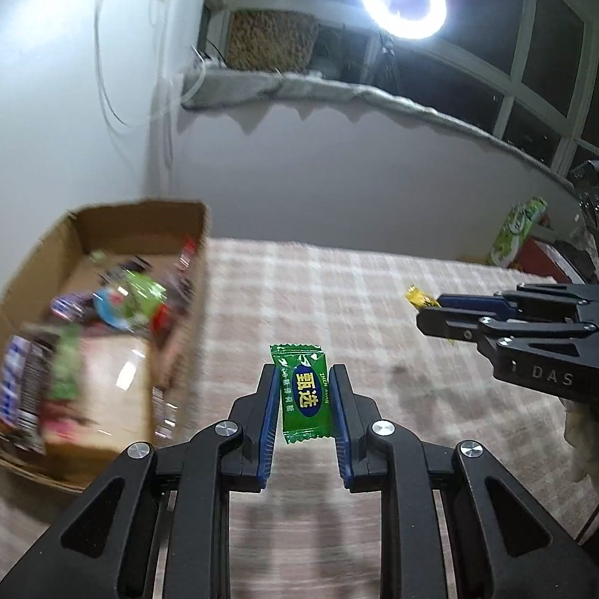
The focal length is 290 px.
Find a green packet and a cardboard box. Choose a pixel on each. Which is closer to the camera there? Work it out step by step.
Green packet: at (306, 407), depth ≈ 11.6 cm
Cardboard box: at (150, 230), depth ≈ 26.9 cm
Depths: 11.6 < 26.9
Closer: green packet
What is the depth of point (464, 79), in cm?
103.7
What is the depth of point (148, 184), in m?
0.578
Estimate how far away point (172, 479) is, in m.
0.063
